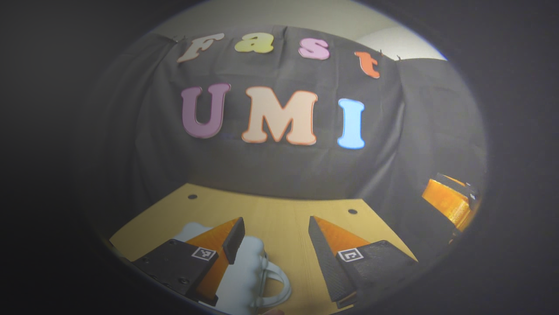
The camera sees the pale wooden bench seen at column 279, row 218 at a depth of 52.6 cm.
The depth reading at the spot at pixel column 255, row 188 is 70.6 cm.
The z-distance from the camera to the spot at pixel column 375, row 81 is 53.6 cm.
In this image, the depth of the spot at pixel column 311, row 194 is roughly 71.9 cm.
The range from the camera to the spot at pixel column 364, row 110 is 57.9 cm.
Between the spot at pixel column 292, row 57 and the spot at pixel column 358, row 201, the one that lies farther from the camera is the spot at pixel column 358, row 201.
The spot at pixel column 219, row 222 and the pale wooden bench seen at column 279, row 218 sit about 24.2 cm from each other.
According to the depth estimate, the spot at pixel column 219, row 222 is 45.8 cm from the camera.
